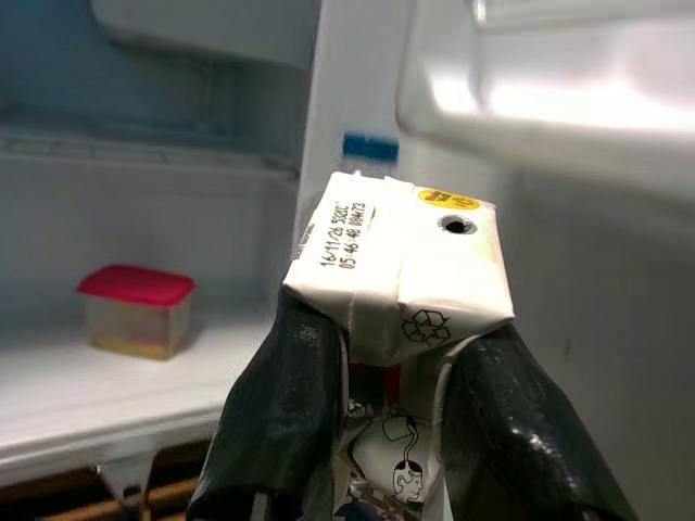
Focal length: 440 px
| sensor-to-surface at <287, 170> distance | 43.7 centimetres |
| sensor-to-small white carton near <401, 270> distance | 7.2 centimetres |
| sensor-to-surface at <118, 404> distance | 35.7 centimetres |
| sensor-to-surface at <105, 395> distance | 36.3 centimetres |
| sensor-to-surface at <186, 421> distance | 36.2 centimetres |
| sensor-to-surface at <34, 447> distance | 31.1 centimetres |
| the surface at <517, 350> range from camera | 6.6 centimetres |
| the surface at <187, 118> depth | 59.2 centimetres |
